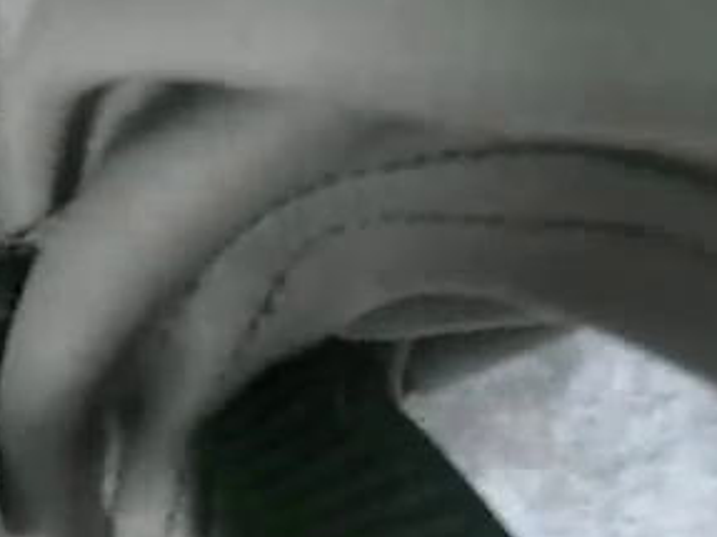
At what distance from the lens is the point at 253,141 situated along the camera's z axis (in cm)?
10.5

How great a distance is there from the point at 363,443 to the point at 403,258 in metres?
0.018

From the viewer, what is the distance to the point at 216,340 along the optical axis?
0.111 metres

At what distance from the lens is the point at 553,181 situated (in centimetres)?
11.2

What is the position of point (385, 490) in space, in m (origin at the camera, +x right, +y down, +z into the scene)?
(0.002, 0.018, 0.099)

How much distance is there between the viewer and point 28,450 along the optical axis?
0.114 meters

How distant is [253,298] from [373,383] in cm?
1.4

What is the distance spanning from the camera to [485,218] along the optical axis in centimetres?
11.2

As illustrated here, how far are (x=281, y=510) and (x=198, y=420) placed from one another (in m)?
0.017

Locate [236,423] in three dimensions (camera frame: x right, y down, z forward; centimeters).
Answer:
(-1.1, 1.4, 10.8)

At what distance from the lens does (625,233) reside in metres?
0.115

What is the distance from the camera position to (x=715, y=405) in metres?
0.146

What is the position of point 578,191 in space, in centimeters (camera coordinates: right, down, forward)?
(2.1, -0.8, 11.3)

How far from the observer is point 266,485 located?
0.100 m

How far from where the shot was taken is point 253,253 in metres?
0.110
